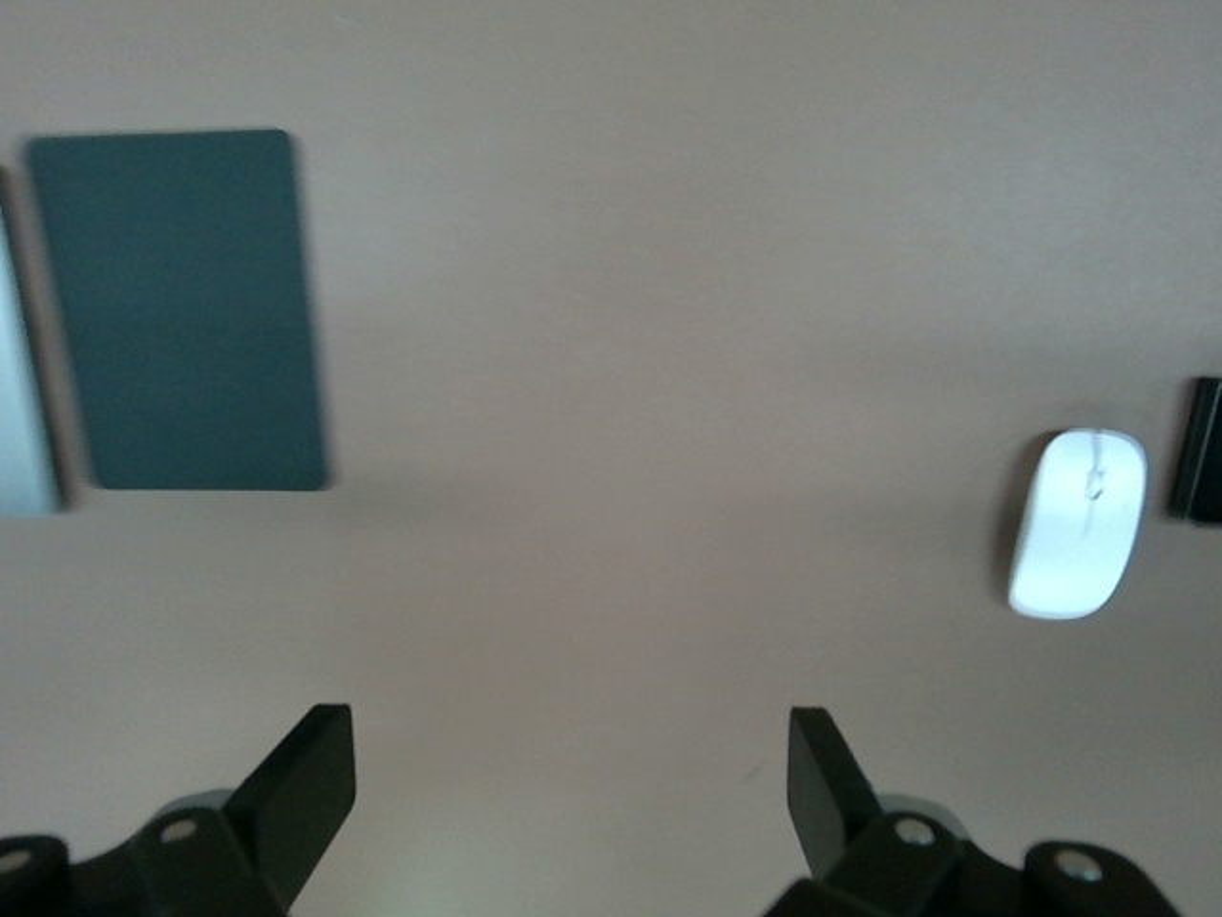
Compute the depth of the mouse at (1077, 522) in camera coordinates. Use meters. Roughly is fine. 0.41 meters
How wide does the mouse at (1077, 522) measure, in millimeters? 61 millimeters
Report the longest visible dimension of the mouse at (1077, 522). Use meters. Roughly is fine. 0.11 meters
